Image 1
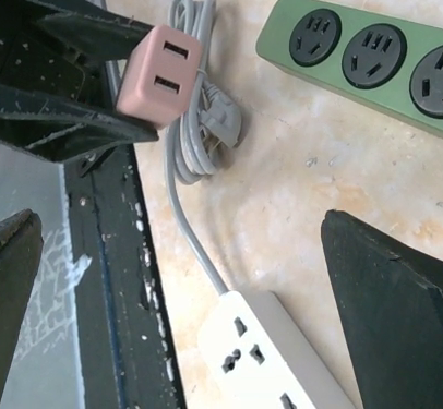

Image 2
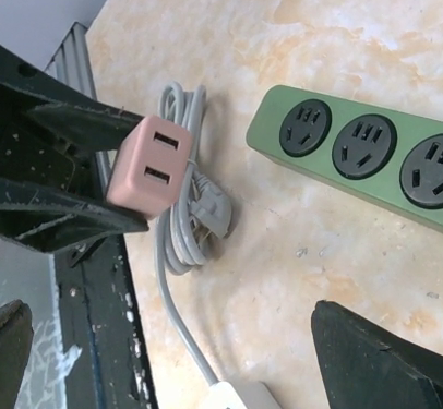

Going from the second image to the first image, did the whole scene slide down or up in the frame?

Up.

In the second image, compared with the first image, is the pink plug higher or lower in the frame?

Lower.

